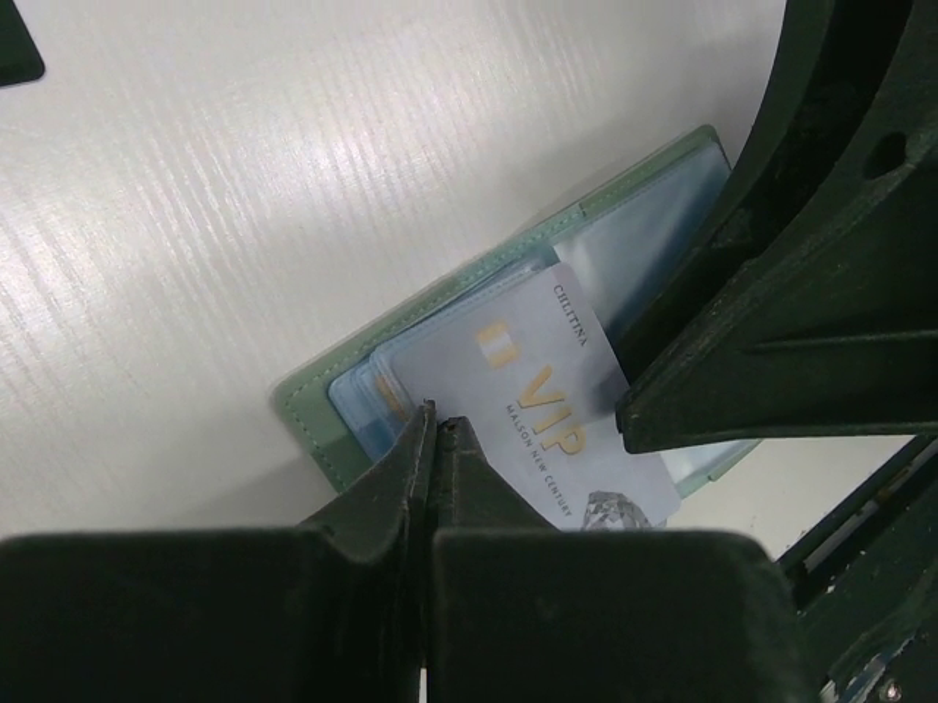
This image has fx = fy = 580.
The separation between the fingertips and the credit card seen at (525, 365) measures 29 millimetres.
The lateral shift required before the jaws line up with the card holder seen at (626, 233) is 53 millimetres to the right.
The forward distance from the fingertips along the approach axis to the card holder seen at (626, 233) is 60 millimetres.
